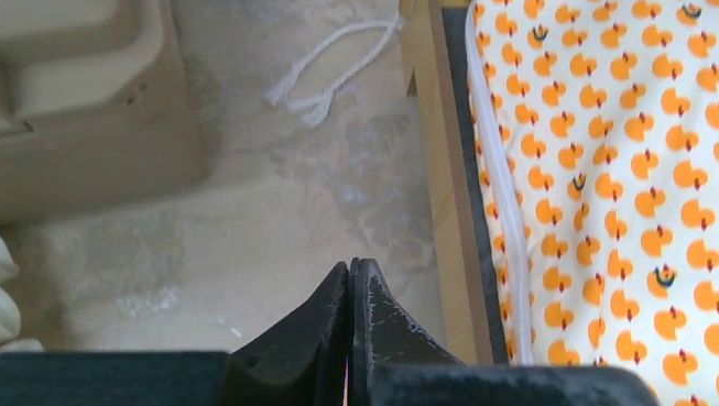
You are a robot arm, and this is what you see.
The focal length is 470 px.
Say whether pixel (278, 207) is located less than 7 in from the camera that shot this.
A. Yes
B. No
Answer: B. No
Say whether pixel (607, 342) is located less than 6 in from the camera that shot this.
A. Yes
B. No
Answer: B. No
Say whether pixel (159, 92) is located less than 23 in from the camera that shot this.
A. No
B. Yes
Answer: B. Yes
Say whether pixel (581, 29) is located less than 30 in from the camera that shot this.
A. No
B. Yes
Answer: B. Yes
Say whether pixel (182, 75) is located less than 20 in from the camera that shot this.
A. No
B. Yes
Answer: B. Yes
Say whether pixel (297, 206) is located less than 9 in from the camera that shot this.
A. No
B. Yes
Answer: A. No
